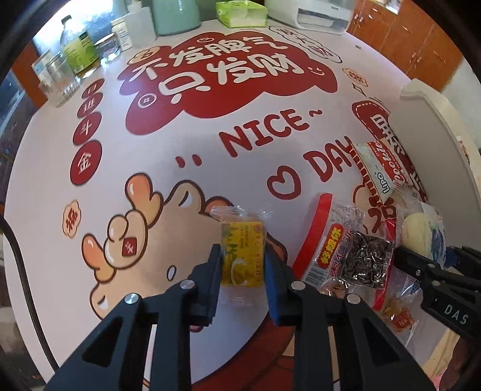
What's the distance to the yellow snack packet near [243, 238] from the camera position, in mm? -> About 112 millimeters.
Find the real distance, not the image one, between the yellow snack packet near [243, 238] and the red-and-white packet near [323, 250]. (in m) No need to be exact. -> About 0.06 meters.
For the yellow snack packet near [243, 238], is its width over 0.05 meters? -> No.
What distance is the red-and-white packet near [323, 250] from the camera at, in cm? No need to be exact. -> About 11 centimeters.
